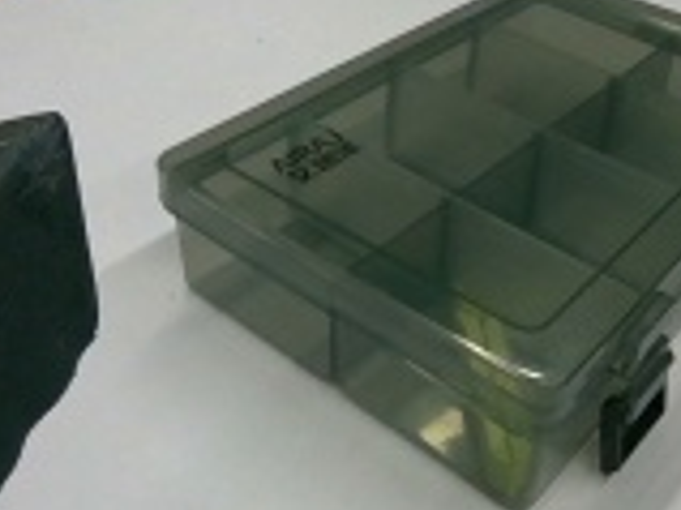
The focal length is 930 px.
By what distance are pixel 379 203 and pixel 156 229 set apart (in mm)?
93

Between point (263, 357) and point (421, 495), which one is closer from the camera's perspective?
point (421, 495)

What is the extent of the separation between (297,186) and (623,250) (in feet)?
0.294

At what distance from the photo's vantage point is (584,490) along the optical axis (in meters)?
0.236

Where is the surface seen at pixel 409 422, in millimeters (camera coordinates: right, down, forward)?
(19, 43, 244)

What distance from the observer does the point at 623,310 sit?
0.215 metres

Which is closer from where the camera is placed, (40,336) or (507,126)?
(40,336)

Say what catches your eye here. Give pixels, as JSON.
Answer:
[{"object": "box", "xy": [507, 195]}]

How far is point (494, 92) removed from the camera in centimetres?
35.7

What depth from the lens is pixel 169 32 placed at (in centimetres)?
42.3

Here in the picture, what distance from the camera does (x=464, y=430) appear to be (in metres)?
0.228

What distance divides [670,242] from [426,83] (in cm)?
11.5

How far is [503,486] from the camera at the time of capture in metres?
0.228

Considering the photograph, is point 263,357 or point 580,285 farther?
point 263,357

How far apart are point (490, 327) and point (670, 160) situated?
14.0cm

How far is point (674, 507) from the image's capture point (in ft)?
0.757

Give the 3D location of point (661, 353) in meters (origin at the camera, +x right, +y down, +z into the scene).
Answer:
(0.082, 0.025, 0.229)

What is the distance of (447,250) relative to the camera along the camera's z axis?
0.859 ft
